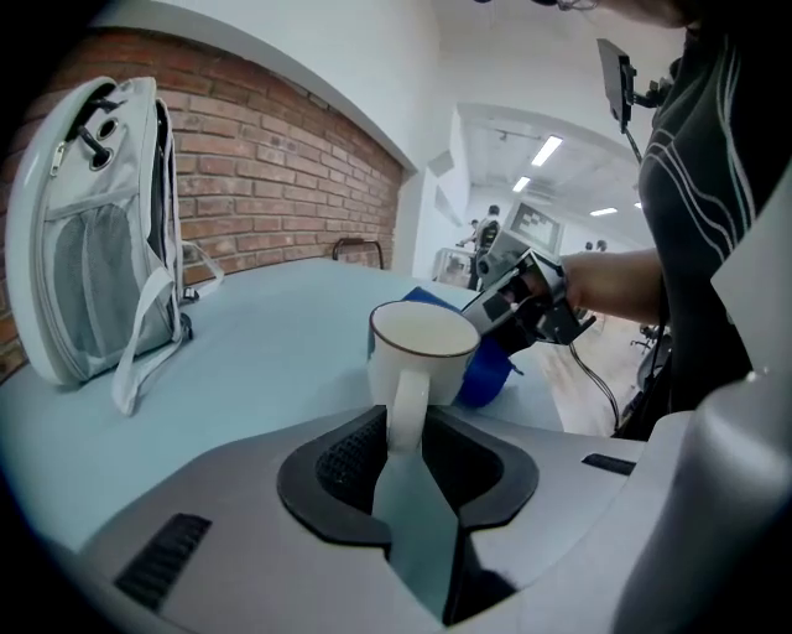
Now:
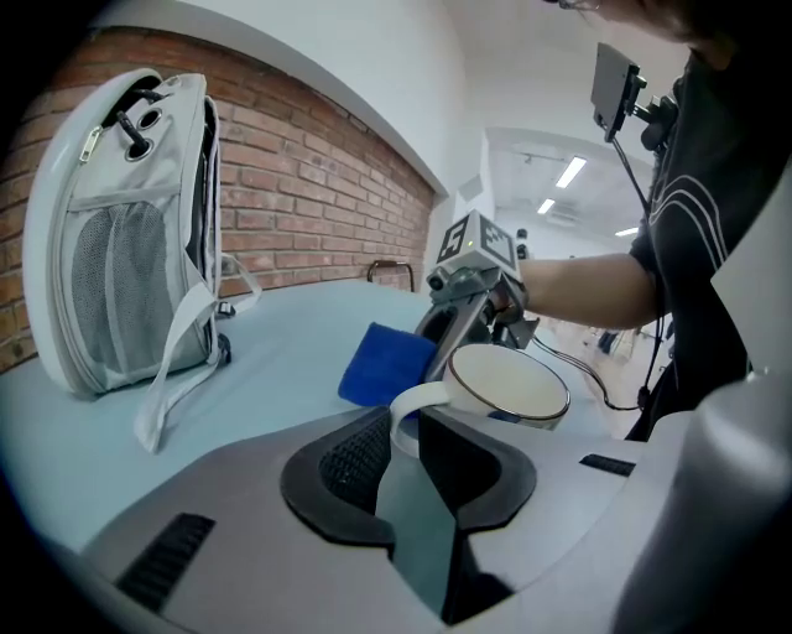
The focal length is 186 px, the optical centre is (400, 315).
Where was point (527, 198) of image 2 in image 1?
[503, 176]
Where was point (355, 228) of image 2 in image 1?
[317, 206]
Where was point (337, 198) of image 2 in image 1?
[297, 178]
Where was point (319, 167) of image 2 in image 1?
[278, 148]
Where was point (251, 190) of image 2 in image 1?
[210, 176]
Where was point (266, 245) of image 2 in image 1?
[227, 230]
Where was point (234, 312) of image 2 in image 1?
[198, 296]
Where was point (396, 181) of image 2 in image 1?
[360, 157]
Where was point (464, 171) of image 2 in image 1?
[433, 147]
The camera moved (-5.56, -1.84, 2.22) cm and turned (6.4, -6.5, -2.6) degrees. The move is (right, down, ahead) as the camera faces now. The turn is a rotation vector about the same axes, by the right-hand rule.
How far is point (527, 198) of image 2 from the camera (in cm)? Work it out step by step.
In image 1: (503, 176)
Lens distortion: too large to triangulate
Depth ≈ 377.8 cm
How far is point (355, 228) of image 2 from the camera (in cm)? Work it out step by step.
In image 1: (317, 206)
Lens distortion: too large to triangulate
Depth ≈ 78.5 cm
